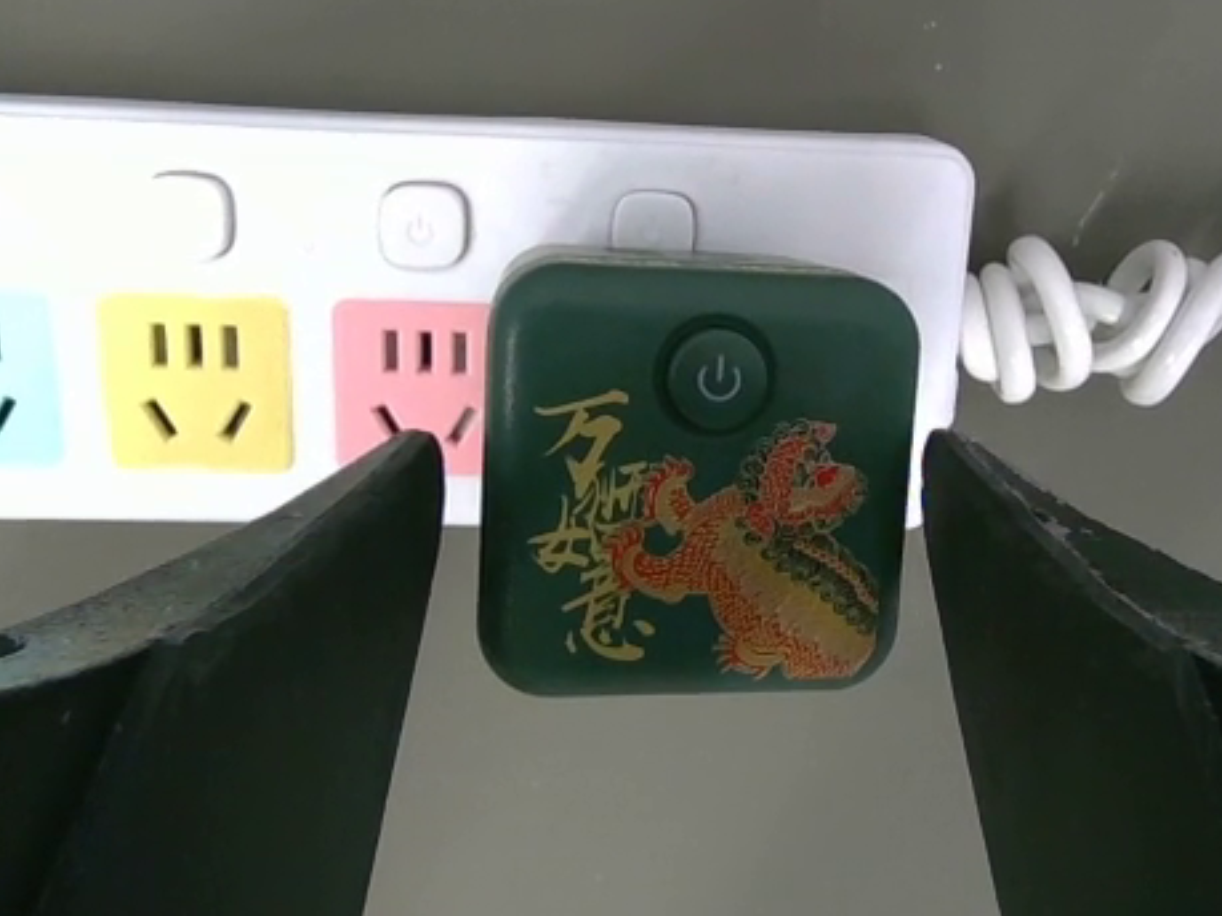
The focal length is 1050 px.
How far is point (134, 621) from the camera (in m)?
0.081
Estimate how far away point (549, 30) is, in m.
0.211
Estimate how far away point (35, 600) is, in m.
0.229
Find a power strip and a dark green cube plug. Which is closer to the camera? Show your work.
Power strip: pixel (113, 296), depth ≈ 18.7 cm
Dark green cube plug: pixel (698, 430), depth ≈ 14.0 cm
Depths: 14.0 < 18.7
Closer to the camera: dark green cube plug
